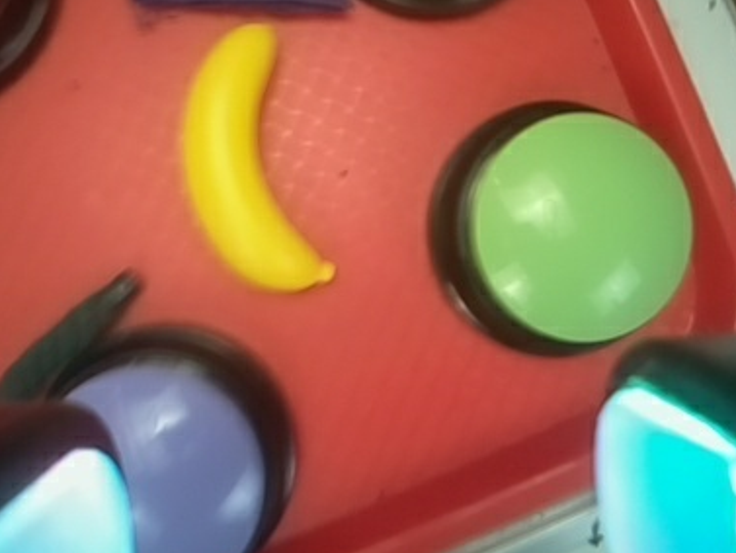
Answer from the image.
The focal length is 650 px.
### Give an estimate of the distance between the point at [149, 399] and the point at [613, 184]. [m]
0.153

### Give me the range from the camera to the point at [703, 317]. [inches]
9.0

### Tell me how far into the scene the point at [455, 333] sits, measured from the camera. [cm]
22.9

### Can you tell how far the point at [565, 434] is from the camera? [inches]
8.9

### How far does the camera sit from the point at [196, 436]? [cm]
19.2

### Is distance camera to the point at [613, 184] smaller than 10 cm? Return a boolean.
false

